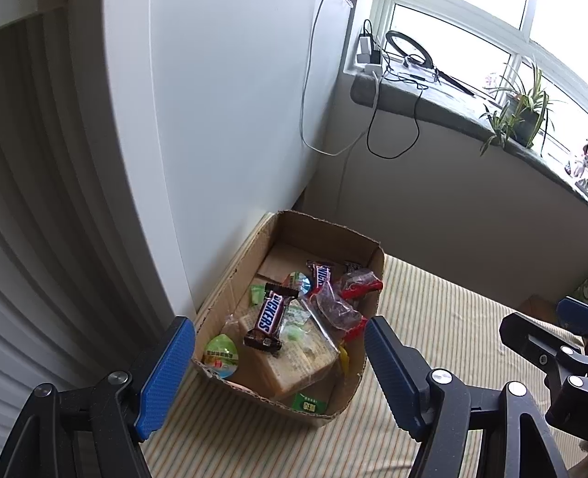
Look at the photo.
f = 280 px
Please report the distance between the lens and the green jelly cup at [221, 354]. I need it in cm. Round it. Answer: 29 cm
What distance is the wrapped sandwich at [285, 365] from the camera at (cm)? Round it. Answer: 28 cm
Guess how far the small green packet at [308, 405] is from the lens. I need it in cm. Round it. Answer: 27 cm
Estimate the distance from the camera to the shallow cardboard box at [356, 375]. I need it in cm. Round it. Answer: 27 cm
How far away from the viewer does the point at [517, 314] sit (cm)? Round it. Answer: 11 cm
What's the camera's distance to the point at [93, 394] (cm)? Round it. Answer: 6 cm
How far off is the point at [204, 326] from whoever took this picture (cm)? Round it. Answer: 28 cm
